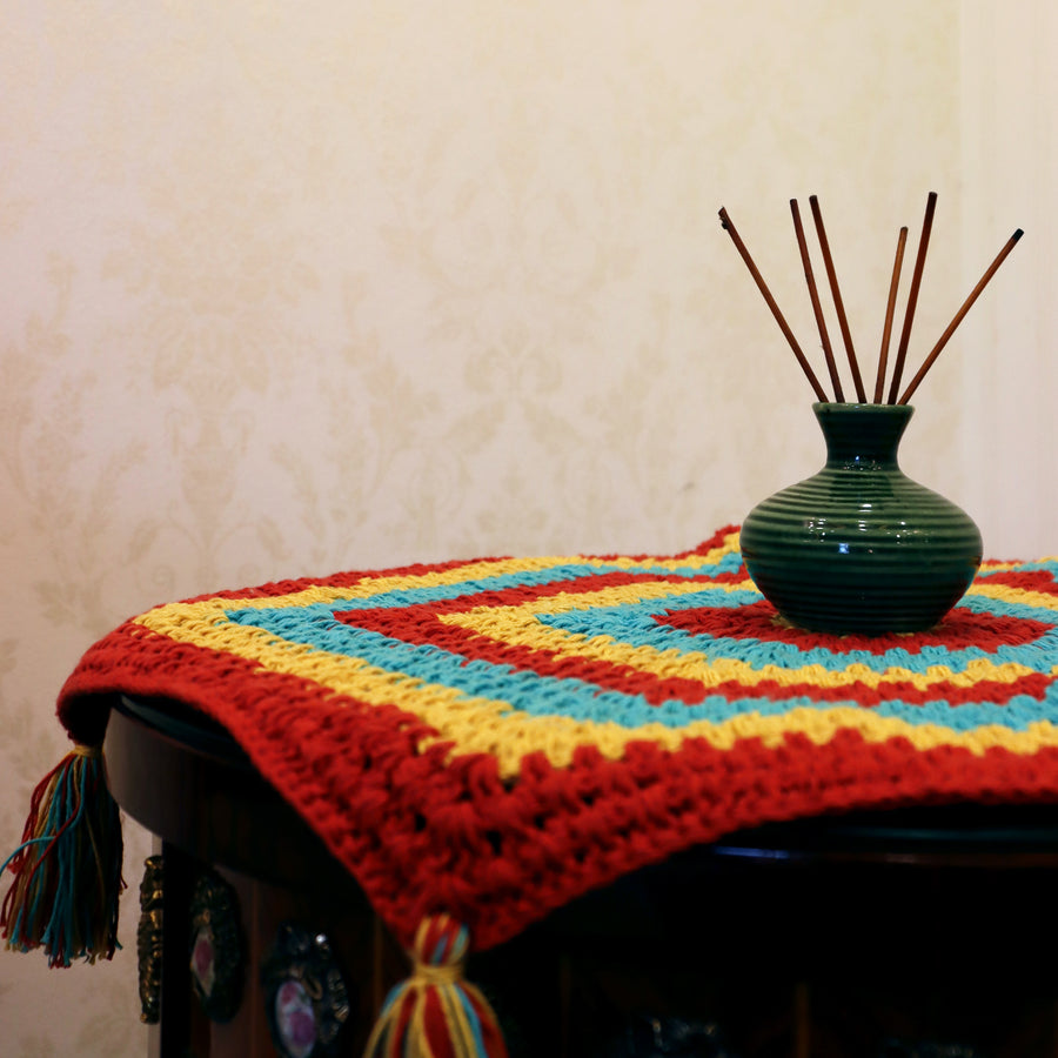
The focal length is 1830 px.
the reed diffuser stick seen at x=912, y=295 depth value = 718 mm.
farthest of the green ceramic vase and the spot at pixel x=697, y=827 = The green ceramic vase.
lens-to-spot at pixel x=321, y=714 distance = 577 mm.
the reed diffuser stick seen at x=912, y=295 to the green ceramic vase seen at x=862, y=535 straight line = 99 mm.
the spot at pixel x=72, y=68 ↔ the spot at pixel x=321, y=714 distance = 631 mm.
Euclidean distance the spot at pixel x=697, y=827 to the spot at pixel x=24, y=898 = 302 mm.
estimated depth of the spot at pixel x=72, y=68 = 1076 mm.
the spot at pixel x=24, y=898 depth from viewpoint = 694 mm.
